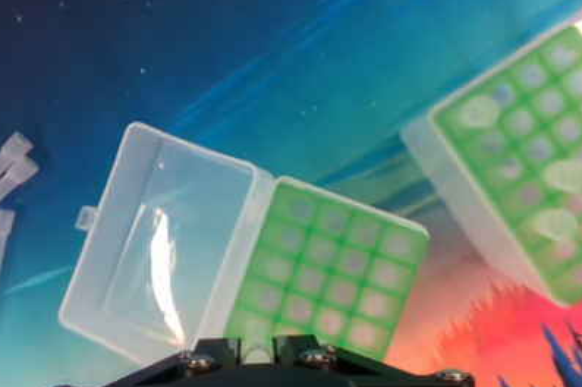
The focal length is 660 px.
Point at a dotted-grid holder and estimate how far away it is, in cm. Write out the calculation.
Location: (332, 273)
Edge pixels: (251, 262), (401, 315)
Size in the image = √((401 − 251)² + (315 − 262)²) = 159 px
Real size ≈ 8.4 cm
Depth = focal length × real size ÷ size in the image = 660 × 8.4 ÷ 159 = 34.9 cm
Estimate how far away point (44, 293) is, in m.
0.487
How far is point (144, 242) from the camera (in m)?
0.482
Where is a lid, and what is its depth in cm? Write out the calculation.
Location: (167, 245)
Edge pixels: (123, 354), (199, 147)
Size in the image = √((199 − 123)² + (354 − 147)²) = 221 px
Real size ≈ 16.1 cm
Depth = focal length × real size ÷ size in the image = 660 × 16.1 ÷ 221 = 48.1 cm
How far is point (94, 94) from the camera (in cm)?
48.4
